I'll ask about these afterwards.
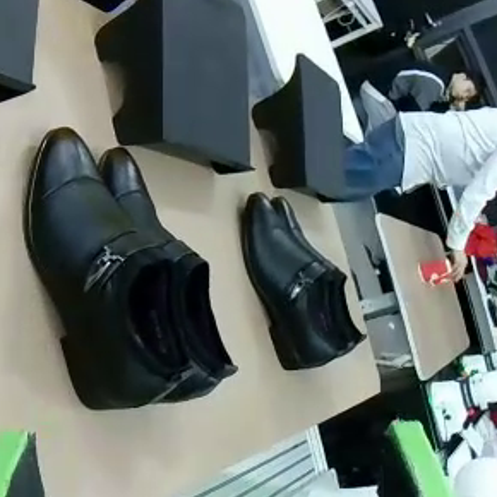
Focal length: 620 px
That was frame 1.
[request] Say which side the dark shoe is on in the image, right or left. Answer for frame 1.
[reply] Left.
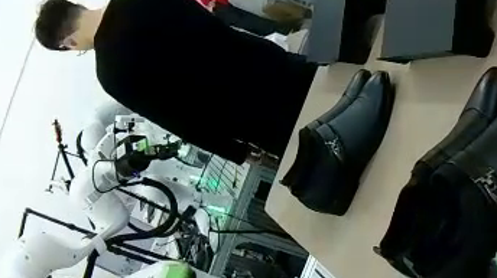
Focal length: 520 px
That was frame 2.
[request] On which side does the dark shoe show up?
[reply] Right.
